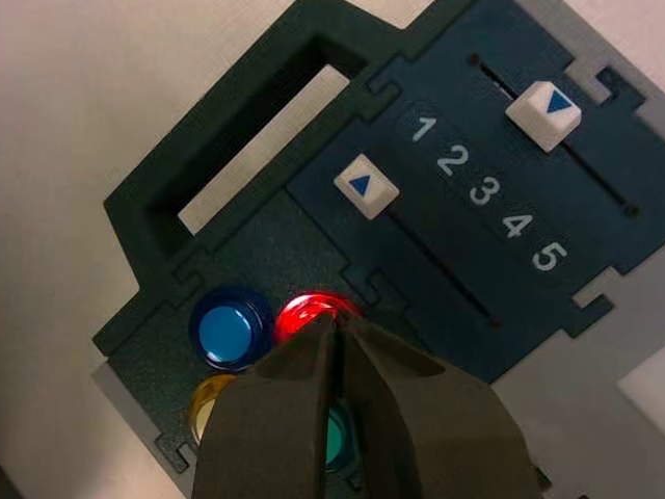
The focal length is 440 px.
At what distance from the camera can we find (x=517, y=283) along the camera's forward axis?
0.149m

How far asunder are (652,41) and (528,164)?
137 mm

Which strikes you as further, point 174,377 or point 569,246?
point 174,377

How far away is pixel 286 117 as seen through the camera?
247mm

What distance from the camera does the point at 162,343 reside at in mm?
168

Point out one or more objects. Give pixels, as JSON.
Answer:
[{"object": "red button", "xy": [304, 309]}]

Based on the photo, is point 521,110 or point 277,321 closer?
point 521,110

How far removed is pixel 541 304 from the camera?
14.8 cm

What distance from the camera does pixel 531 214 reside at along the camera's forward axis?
0.148m

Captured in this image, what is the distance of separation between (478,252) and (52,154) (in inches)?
10.32

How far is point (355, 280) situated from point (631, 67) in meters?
0.111

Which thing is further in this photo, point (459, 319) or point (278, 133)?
point (278, 133)

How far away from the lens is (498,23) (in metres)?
0.149

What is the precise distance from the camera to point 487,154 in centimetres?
14.9

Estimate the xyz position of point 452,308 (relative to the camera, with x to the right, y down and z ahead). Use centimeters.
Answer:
(4.0, 2.0, 15.2)

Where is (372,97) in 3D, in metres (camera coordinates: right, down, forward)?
(0.014, -0.053, 0.155)

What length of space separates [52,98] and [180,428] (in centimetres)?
22.7

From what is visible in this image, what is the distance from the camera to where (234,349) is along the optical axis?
6.11 inches
